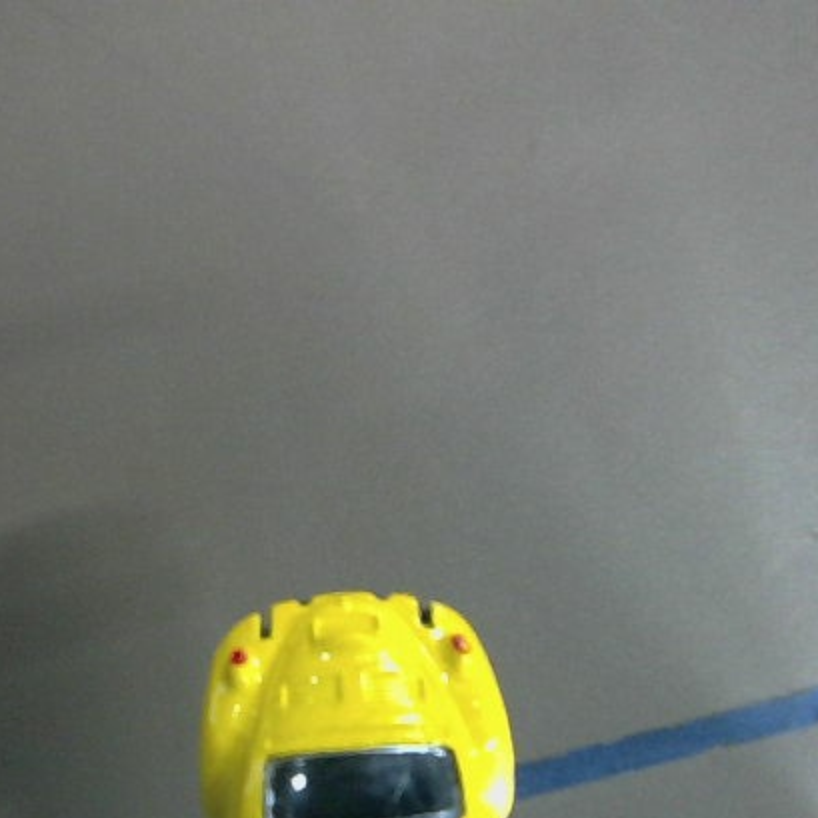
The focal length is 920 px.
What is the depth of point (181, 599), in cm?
24.7
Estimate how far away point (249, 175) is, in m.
0.243
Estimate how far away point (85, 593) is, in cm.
24.7
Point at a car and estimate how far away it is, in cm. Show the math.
Location: (357, 759)
Edge pixels: (203, 774), (513, 778)
Apparent size = sqrt((513 - 203)**2 + (778 - 774)**2) = 310 px
True size ~ 4.5 cm
Depth = focal length * true size / apparent size = 920 * 4.5 / 310 = 13.4 cm
